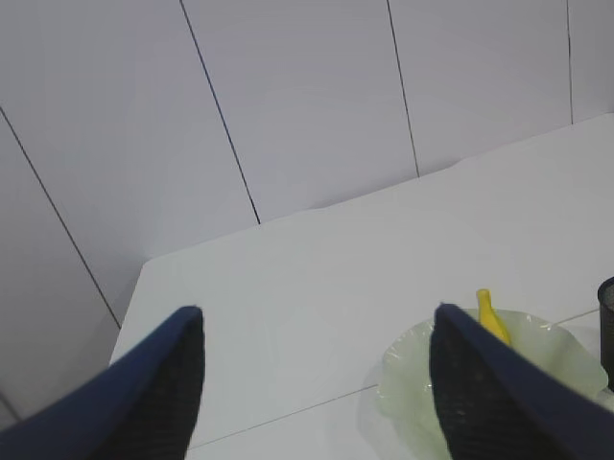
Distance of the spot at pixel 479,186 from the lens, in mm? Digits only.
972
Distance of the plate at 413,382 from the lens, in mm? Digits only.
522
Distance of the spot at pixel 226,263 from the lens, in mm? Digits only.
968
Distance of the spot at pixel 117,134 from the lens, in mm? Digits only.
956
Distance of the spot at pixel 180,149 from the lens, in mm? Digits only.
988
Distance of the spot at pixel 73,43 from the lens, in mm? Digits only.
873
